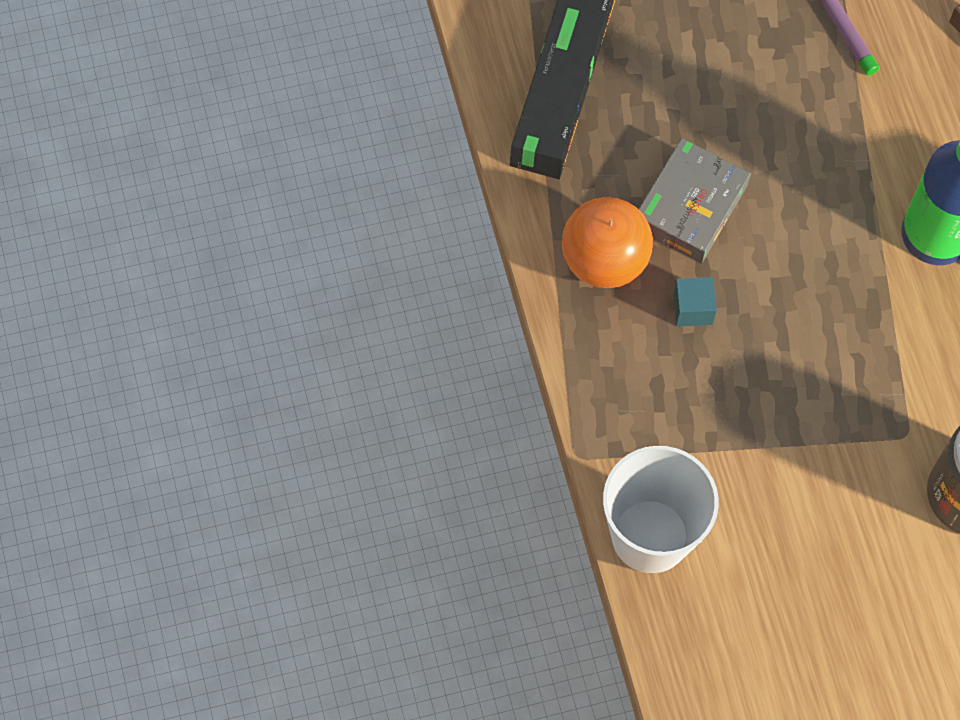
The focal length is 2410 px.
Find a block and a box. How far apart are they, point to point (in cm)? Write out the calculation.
Block: at (694, 301), depth ≈ 202.8 cm
Box: at (693, 199), depth ≈ 206.9 cm
Gap across the image ≈ 8.9 cm
Depth gap = 206.9 - 202.8 = 4.1 cm
Total distance = √(gap across the image² + depth gap²) = √(8.9² + 4.1²) = 9.8 cm
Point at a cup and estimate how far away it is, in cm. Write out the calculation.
Position in the image: (658, 507)
Edges: (614, 546), (699, 462)
Apparent size = √((699 - 614)² + (546 - 462)²) = 120 px
True size ≈ 9.5 cm
Depth = focal length × true size / apparent size = 2410 × 9.5 / 120 = 190.8 cm
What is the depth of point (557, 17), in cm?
211.6
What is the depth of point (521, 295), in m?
2.061
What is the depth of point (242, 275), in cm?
276.4
